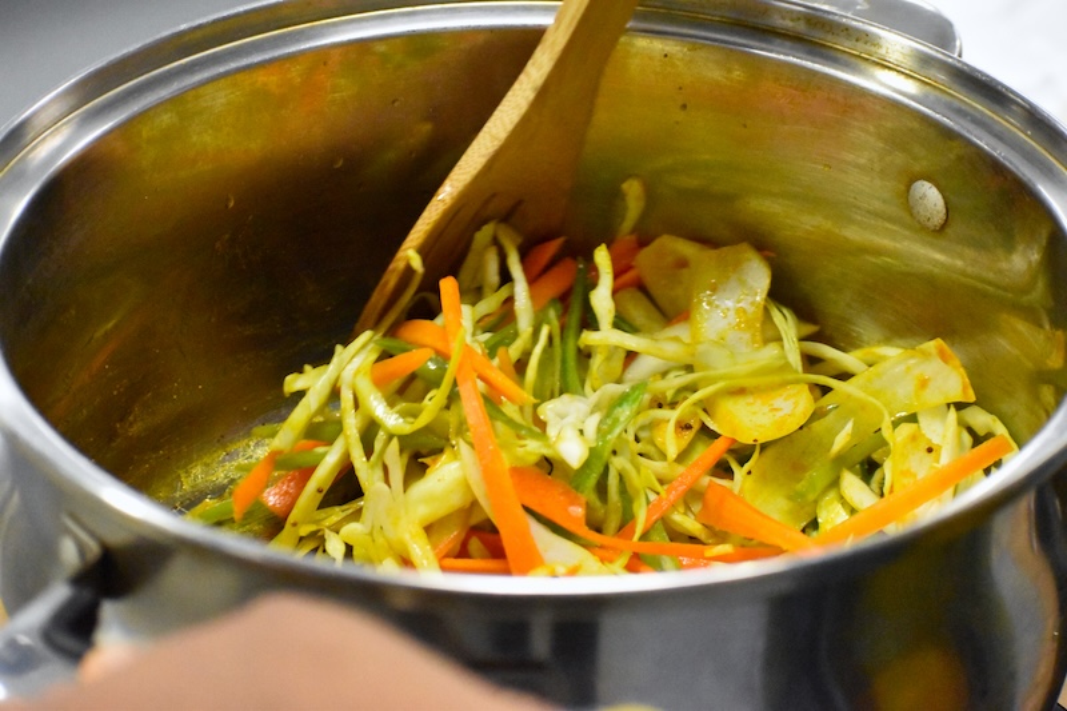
Query: When you look at this picture and think about how far things are from the camera, which would you say is nearer, the carrot stick at pixel (488, 450) or pixel (967, 580)?
Result: The nearer one is pixel (967, 580).
Query: How far does the green vegetable strip at pixel (574, 332) lie from the point of view of this shot?
Result: 35.8 centimeters or so.
Query: From this vantage point, how far off is pixel (622, 36)?
Result: Approximately 35.2 centimeters.
Query: Need depth of pixel (1035, 190) from the camera.
Result: I'd say 31.4 centimeters.
Query: Depth to pixel (999, 366), please.
Result: Looks like 33.6 centimeters.
